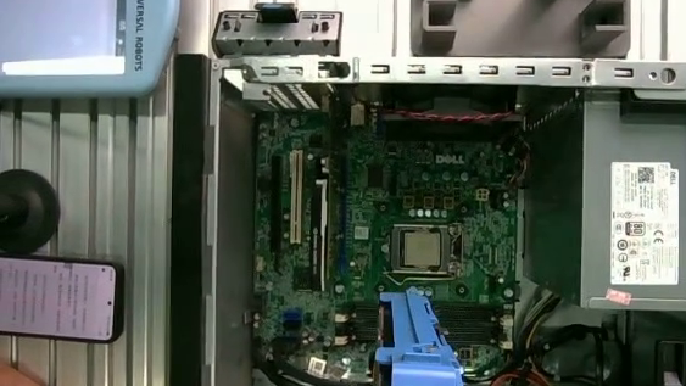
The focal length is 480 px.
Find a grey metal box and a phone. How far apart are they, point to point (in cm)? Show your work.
Grey metal box: at (583, 140), depth ~ 30.7 cm
Phone: at (57, 298), depth ~ 46.3 cm
Gap across the image ~ 46.4 cm
Depth gap = 46.3 - 30.7 = 15.6 cm
Total distance = sqrt(gap across the image**2 + depth gap**2) = sqrt(46.4**2 + 15.6**2) = 49.0 cm
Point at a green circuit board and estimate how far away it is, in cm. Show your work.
Location: (366, 214)
Edges: (255, 244), (516, 244)
Size in pixels = 516 - 255 = 261 px
Actual size ~ 24.2 cm
Distance from the camera = focal length * actual size / size in pixels = 480 * 24.2 / 261 = 44.5 cm
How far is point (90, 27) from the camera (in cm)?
43.8
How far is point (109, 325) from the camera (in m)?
0.461
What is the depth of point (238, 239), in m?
0.404
